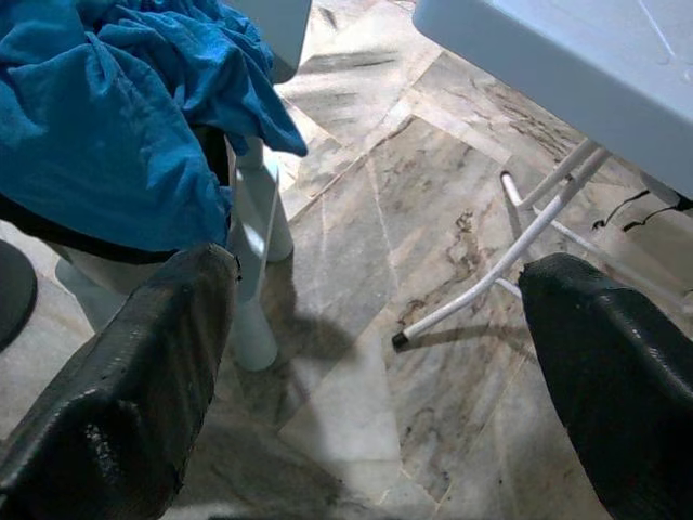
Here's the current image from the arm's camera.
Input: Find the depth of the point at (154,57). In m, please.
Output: roughly 0.332 m
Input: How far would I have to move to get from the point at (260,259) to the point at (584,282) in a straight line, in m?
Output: roughly 0.618 m
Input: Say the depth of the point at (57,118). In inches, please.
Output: roughly 11.2 in
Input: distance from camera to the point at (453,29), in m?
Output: roughly 0.302 m
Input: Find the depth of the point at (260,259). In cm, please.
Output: roughly 67.1 cm
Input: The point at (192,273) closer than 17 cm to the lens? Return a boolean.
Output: true
